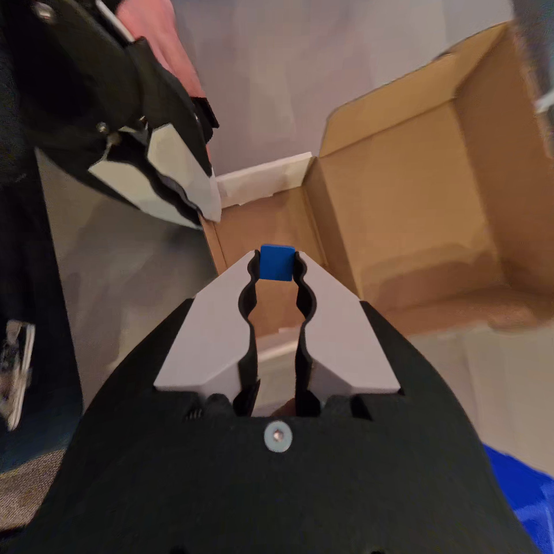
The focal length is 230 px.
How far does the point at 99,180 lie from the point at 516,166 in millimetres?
262

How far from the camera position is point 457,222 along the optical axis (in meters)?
0.173

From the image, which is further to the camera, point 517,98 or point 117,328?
point 117,328

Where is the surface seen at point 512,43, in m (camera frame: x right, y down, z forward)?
(0.123, -0.122, 0.121)

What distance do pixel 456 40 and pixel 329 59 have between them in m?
0.176

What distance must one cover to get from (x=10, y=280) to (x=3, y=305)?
22 mm

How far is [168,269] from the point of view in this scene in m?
0.236

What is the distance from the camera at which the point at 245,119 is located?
0.821 feet

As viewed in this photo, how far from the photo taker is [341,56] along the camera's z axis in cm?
26.8

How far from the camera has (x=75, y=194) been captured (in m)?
0.223

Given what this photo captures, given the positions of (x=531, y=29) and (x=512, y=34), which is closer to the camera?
(x=512, y=34)

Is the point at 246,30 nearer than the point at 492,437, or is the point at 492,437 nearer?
the point at 246,30

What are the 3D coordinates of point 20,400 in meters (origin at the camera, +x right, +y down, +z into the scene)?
(-0.175, 0.084, 0.158)

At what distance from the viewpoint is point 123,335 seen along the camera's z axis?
22.8 centimetres

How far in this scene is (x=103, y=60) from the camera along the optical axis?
0.102 meters

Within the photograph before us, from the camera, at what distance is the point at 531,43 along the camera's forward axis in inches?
12.24

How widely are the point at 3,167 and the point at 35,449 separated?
13.14 inches
